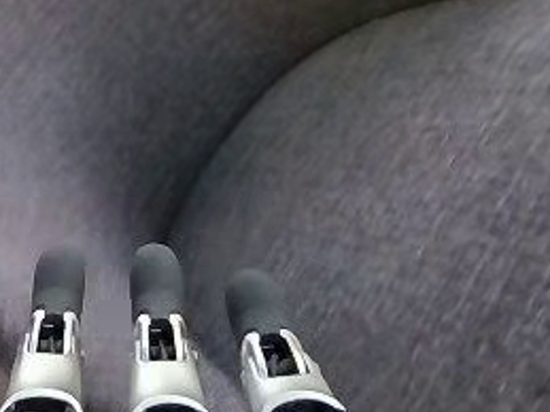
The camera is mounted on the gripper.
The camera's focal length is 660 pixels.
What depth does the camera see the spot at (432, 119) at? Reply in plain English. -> In this image, the depth of the spot at (432, 119) is roughly 0.64m.
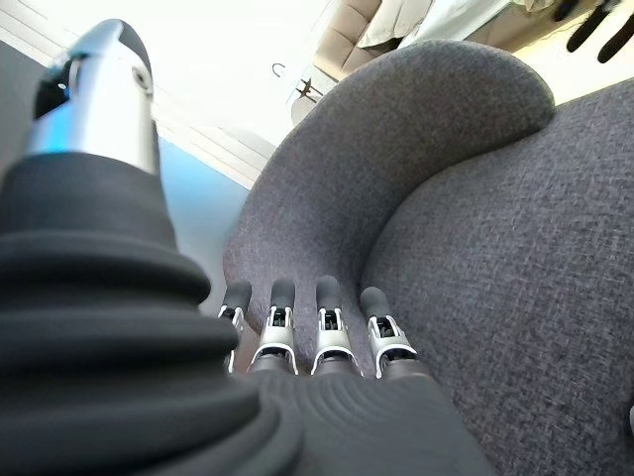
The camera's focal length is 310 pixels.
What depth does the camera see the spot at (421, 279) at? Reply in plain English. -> In this image, the depth of the spot at (421, 279) is roughly 0.62m.
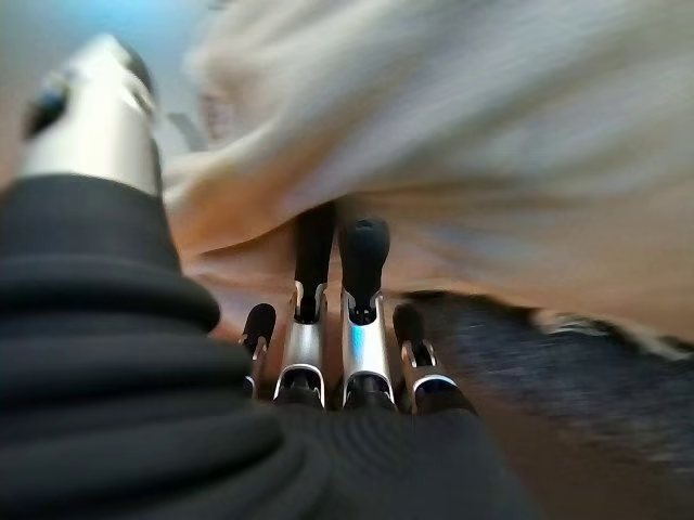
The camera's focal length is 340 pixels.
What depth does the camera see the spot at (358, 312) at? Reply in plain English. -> In this image, the depth of the spot at (358, 312) is roughly 0.12m.
